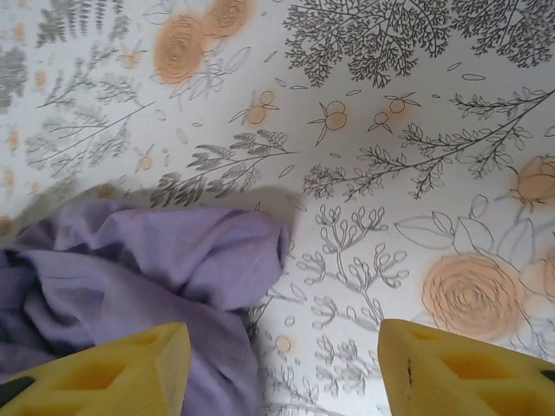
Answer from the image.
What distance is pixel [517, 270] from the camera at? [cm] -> Its depth is about 13.9 centimetres.
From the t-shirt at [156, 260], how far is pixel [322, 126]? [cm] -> About 12.1 centimetres apart.
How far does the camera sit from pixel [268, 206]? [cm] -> Somewhere near 19.0 centimetres.
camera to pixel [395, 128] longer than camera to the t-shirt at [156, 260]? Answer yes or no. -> No
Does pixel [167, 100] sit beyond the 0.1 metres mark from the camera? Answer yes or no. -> Yes
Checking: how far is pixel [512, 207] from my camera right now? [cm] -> 14.0 centimetres or so.
